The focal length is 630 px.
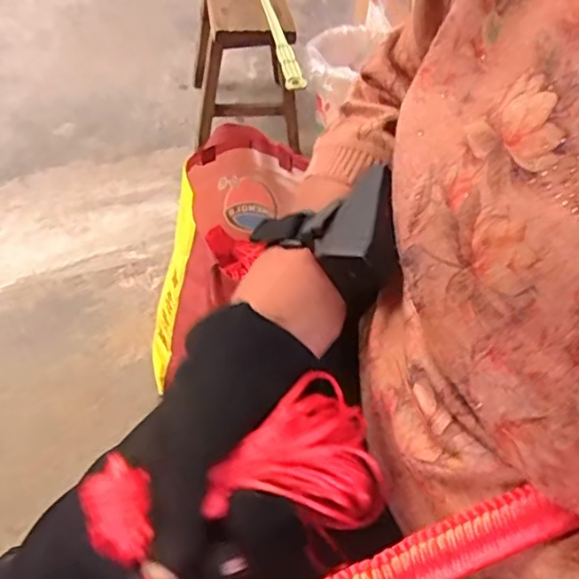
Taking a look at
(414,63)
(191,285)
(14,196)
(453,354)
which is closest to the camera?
(453,354)

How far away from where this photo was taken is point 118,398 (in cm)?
91.2

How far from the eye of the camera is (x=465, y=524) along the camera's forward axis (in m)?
0.267

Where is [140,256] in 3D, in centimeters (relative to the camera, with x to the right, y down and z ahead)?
(-25.8, -5.7, 108.1)

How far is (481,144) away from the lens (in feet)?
0.769

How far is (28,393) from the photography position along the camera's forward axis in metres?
0.900

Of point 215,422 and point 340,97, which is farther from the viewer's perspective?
point 340,97

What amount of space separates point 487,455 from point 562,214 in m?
0.116

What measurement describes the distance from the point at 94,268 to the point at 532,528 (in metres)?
0.913

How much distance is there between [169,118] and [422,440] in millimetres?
1201

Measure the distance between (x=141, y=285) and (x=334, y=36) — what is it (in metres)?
0.581

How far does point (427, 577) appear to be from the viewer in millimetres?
262

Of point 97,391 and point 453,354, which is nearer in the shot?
point 453,354

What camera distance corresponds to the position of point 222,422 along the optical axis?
295 millimetres

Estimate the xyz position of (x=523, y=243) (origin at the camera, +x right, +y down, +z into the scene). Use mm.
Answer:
(79, -16, 216)

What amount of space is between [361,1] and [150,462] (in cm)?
140.3

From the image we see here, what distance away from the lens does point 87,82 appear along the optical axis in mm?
1457

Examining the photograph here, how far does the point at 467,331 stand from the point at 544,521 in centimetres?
9.3

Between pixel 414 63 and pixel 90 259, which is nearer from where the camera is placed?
pixel 414 63

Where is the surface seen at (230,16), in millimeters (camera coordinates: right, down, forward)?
(-99, -458, 1053)

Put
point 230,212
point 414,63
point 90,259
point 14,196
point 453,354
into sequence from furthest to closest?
1. point 14,196
2. point 90,259
3. point 230,212
4. point 414,63
5. point 453,354

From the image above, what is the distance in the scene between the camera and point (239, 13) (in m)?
1.067

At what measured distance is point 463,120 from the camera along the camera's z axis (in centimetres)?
25.0
